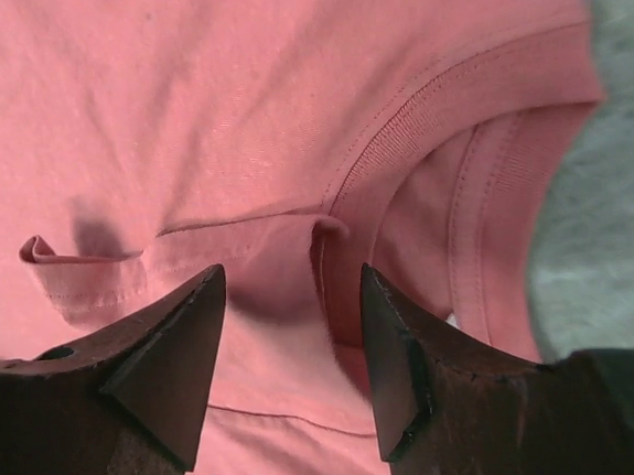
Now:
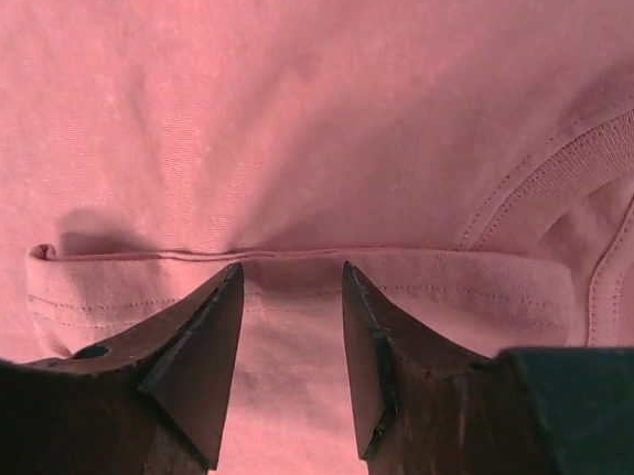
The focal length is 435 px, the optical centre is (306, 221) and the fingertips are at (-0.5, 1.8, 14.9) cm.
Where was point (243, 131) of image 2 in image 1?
[155, 128]
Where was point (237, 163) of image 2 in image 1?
[157, 152]
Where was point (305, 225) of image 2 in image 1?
[213, 198]
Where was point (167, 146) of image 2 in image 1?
[116, 141]
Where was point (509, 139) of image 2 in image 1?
[343, 116]
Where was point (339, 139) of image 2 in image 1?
[217, 128]
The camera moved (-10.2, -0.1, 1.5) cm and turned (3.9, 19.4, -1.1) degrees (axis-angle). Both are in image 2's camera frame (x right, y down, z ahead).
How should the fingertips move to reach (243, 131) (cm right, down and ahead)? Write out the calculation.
Same point in image 1: (155, 128)
Lens distortion: small
Corrected for the turn = (155, 128) rotated by (-3.9, -19.4, 1.1) degrees = (-35, 138)
Parallax in x = -35 - 243 = -278 px
Pixels from centre = -35 - 306 = -341 px
Depth = (focal length * move right - pixels from centre * move ahead) / parallax = (435 * (-10.2) - (-341) * 1.5) / (-278) = (-4437 - (-511.5)) / (-278) = -3925.5 / (-278) = 14.1 cm
Right of the camera = (x - centre x) * depth / focal length = (243 - 306) * 14.1 / 435 = -2.0 cm
Down from the camera = (y - centre y) * depth / focal length = (131 - 221) * 14.1 / 435 = -2.9 cm
Offset = (right, down, depth) - fingertips = (-2.0, -2.9, 14.1) - (-0.5, 1.8, 14.9) = (-1.5, -4.7, -0.8) cm
If I closed now, would that point be between the fingertips? no
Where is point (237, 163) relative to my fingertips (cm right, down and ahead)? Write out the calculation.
Same point in image 1: (157, 152)
Lens distortion: small
Corrected for the turn = (157, 152) rotated by (-3.9, -19.4, 1.1) degrees = (-33, 166)
Parallax in x = -33 - 237 = -270 px
Pixels from centre = -33 - 306 = -339 px
Depth = (focal length * move right - pixels from centre * move ahead) / parallax = (435 * (-10.2) - (-339) * 1.5) / (-270) = (-4437 - (-508.5)) / (-270) = -3928.5 / (-270) = 14.6 cm
Right of the camera = (x - centre x) * depth / focal length = (237 - 306) * 14.6 / 435 = -2.3 cm
Down from the camera = (y - centre y) * depth / focal length = (163 - 221) * 14.6 / 435 = -1.9 cm
Offset = (right, down, depth) - fingertips = (-2.3, -1.9, 14.6) - (-0.5, 1.8, 14.9) = (-1.8, -3.7, -0.3) cm
If I closed now, would that point be between the fingertips? no
